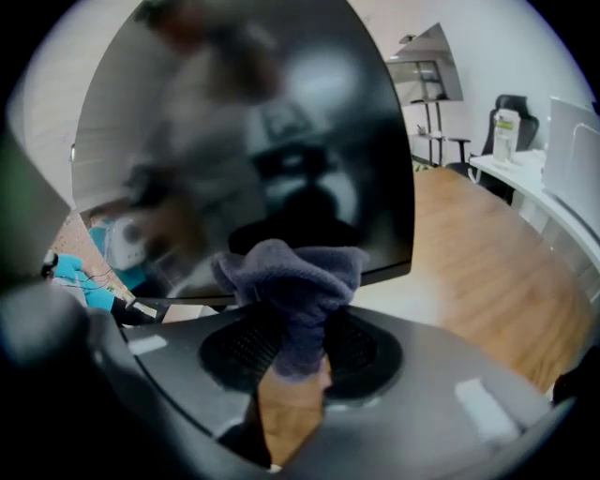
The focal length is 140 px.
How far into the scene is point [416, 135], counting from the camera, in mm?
1614
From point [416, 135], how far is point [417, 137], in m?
0.034
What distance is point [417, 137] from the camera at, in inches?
63.9
